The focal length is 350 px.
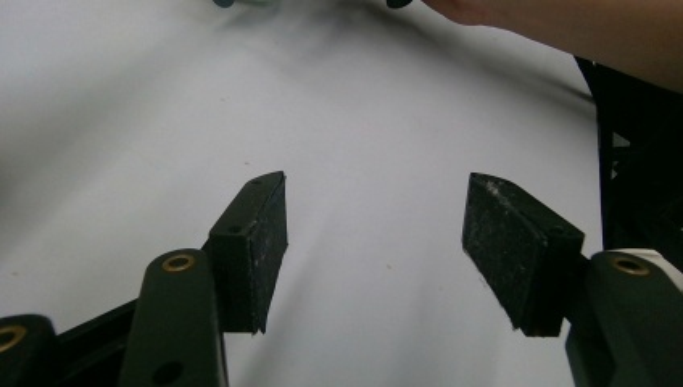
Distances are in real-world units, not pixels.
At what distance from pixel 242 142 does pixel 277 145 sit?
20mm

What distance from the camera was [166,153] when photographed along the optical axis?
0.185m

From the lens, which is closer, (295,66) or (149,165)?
(149,165)

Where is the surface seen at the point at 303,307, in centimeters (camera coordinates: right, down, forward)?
(-1.8, 5.4, 16.5)

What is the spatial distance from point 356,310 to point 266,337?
0.147 feet

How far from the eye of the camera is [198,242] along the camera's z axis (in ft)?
0.546

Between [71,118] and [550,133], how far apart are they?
1.109 ft

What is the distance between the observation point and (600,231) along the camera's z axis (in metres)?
0.253

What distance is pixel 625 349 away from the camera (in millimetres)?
53

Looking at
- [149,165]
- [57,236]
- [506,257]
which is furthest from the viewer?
[149,165]

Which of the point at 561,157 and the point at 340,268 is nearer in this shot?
the point at 340,268

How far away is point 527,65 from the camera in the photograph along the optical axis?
13.35 inches

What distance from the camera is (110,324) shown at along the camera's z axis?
0.064m

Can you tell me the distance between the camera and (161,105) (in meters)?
0.199

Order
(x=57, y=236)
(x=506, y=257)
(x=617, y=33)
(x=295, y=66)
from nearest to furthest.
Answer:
1. (x=506, y=257)
2. (x=57, y=236)
3. (x=295, y=66)
4. (x=617, y=33)

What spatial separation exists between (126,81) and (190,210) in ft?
0.303

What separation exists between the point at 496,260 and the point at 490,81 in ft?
0.866

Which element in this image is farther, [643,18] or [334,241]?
[643,18]

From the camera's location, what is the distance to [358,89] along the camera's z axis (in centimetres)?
25.3

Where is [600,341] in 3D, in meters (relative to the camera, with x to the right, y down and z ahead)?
(0.049, 0.028, 0.065)

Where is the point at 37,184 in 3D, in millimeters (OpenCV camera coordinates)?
(-139, -4, 159)

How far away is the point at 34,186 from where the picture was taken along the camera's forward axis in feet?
0.518

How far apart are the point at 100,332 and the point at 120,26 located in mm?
226
